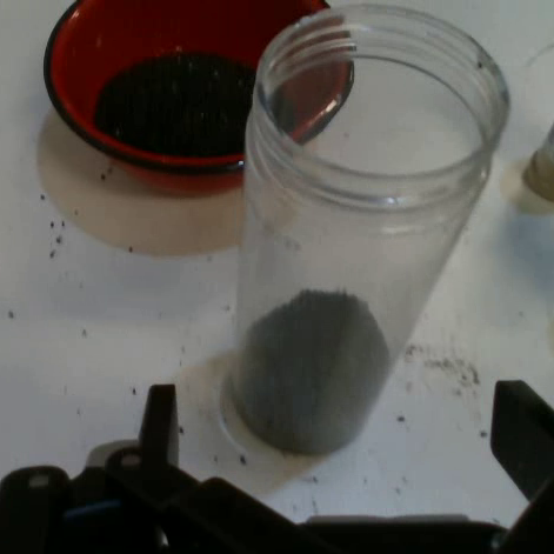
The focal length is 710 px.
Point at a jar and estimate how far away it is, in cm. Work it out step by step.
Position in the image: (378, 118)
Edges: (245, 196), (445, 261)
Span in pixels = sqrt((445 - 245)**2 + (261 - 196)**2) = 210 px
Actual span ~ 6.0 cm
Distance = focal length * actual span / span in pixels = 710 * 6.0 / 210 = 20.3 cm
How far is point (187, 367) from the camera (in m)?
0.337
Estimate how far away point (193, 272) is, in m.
0.366
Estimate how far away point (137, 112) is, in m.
0.398
